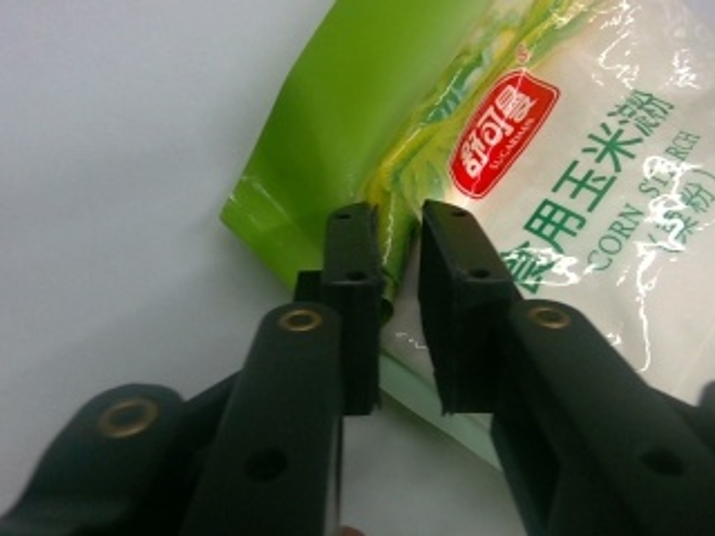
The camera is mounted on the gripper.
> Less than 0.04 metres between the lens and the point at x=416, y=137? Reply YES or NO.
NO
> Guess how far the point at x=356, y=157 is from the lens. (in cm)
9.8
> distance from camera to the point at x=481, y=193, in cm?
10.5
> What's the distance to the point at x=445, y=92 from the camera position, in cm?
10.1
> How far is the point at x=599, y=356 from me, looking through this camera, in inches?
2.4
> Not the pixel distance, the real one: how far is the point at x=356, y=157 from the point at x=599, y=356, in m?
0.059
